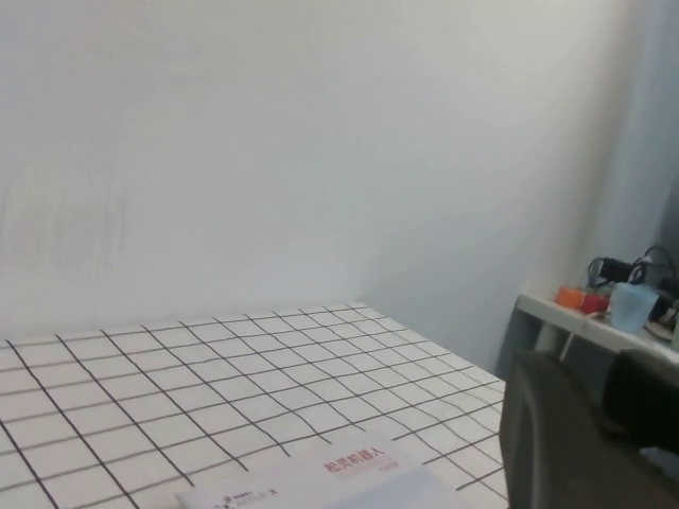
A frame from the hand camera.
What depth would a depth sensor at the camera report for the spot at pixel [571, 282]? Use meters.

1.434 metres.

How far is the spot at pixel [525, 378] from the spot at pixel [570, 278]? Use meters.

1.413 metres.

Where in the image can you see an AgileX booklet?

[319, 483]

